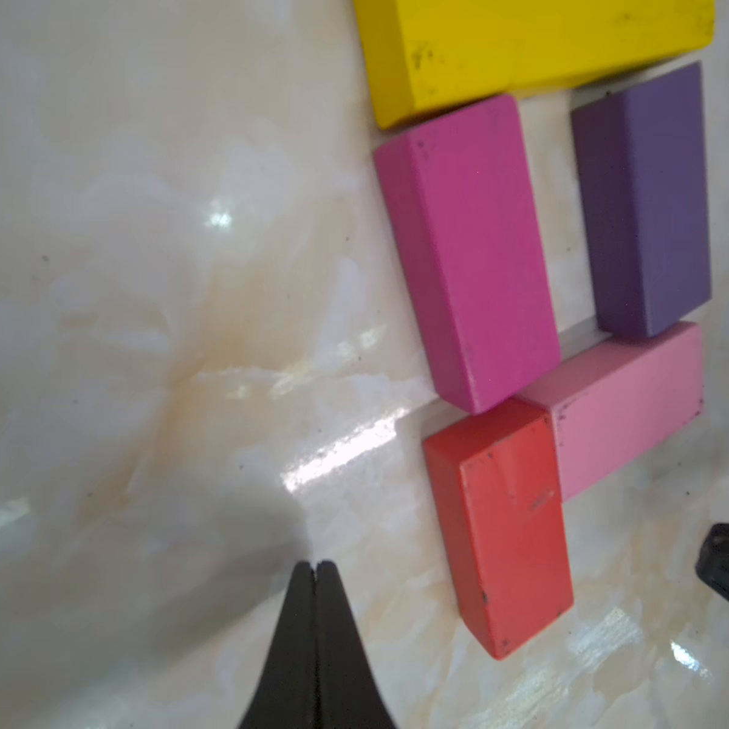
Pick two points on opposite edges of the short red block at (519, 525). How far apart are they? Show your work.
Real span ≈ 3.1 cm
Edge pixels: (445, 542), (562, 516)
Apparent span = √((562 − 445)² + (542 − 516)²) = 120 px
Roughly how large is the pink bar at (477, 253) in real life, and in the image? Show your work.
Real span ≈ 5.9 cm
Edge pixels: (441, 117), (514, 393)
Apparent span = √((514 − 441)² + (393 − 117)²) = 285 px
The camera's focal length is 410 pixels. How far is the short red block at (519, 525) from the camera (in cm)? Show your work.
Depth = focal length × real span / apparent span = 410 × 3.1 / 120 = 10.6 cm
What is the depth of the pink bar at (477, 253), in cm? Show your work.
Depth = focal length × real span / apparent span = 410 × 5.9 / 285 = 8.5 cm
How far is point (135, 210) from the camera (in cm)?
7.6
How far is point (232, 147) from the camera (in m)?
0.080
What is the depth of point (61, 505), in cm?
8.0
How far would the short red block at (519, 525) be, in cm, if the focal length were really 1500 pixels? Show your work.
Depth = focal length × real span / apparent span = 1500 × 3.1 / 120 = 38.8 cm
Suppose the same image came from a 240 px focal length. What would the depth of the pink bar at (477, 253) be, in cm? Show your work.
Depth = focal length × real span / apparent span = 240 × 5.9 / 285 = 5.0 cm
